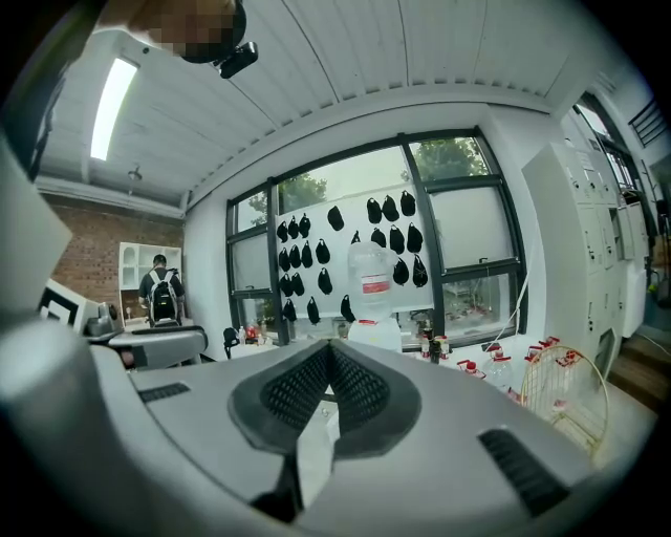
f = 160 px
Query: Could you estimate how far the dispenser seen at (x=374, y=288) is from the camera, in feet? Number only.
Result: 2.9
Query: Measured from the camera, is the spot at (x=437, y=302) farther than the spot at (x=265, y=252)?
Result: No
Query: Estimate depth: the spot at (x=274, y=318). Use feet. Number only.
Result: 6.2
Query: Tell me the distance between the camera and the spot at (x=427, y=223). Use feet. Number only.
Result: 4.1
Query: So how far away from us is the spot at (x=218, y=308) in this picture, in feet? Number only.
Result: 6.3
